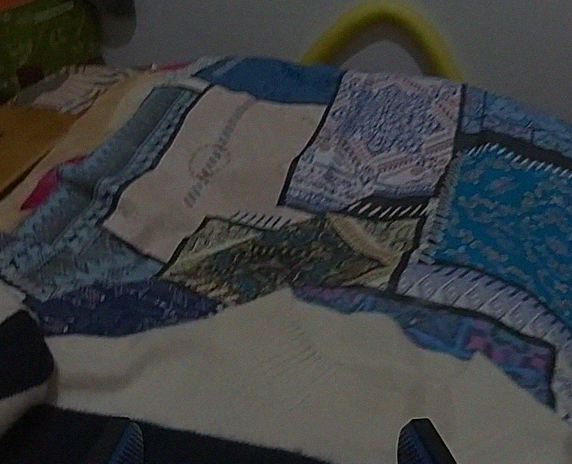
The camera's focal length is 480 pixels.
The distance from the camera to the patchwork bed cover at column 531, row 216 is 459mm.
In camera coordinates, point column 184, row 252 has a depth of 482mm.
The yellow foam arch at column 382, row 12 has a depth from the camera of 1242mm.
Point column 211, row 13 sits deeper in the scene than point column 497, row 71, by 193mm.
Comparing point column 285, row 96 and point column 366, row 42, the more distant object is point column 366, row 42.
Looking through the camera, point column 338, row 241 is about 433mm away.
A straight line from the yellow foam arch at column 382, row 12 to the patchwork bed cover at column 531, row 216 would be 989mm long.
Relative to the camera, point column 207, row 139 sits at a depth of 585mm.
